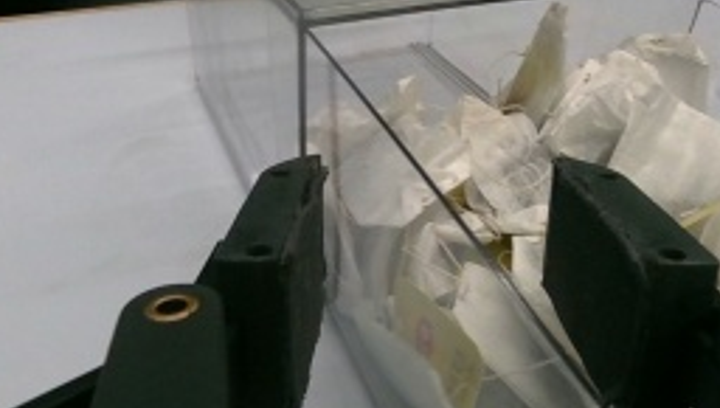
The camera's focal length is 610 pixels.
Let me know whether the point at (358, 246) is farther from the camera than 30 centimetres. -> nope
